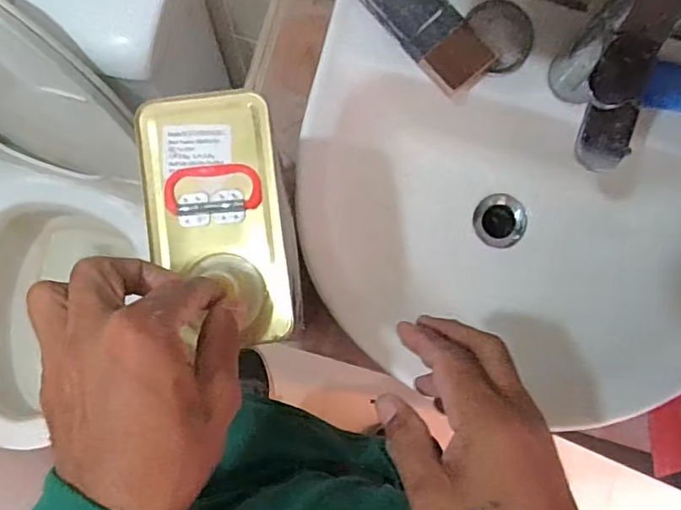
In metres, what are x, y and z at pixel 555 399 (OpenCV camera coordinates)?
(0.223, 0.152, 0.573)

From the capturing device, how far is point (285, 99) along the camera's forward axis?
2.099 feet

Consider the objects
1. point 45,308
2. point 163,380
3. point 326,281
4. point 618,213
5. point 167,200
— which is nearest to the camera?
point 163,380

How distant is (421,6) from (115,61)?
1.123 feet

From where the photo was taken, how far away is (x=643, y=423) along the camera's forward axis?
1.964 ft

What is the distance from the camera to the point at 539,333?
60.2 centimetres

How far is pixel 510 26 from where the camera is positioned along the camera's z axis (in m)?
0.538

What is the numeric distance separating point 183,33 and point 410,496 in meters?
0.585

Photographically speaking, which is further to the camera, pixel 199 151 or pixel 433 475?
pixel 199 151

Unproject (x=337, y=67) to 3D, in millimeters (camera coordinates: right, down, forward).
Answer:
(-4, -174, 535)

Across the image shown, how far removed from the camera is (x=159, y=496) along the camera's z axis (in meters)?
0.229

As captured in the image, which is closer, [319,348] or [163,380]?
[163,380]

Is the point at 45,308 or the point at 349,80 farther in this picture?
the point at 349,80

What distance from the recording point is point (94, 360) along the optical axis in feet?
0.780

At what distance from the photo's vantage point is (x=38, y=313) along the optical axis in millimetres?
271

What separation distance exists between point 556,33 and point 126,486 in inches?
20.27

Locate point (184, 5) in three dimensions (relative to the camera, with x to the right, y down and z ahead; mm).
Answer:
(-178, -280, 650)

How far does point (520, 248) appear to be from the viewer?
664 millimetres

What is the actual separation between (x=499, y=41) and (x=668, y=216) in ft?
0.815

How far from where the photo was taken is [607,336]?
604 mm

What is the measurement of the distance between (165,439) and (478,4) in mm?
479

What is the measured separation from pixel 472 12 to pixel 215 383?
0.434m

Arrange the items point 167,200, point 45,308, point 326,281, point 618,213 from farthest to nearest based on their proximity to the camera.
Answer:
point 618,213 → point 326,281 → point 167,200 → point 45,308
